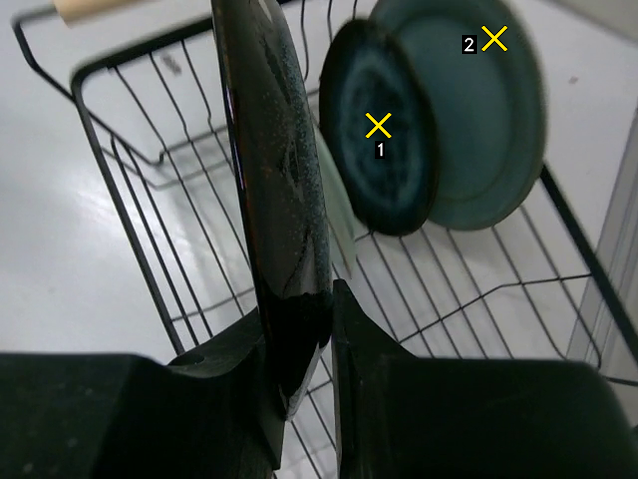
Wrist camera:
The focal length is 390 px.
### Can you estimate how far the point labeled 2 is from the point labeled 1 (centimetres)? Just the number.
12.6

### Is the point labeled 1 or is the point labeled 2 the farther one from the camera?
point labeled 1

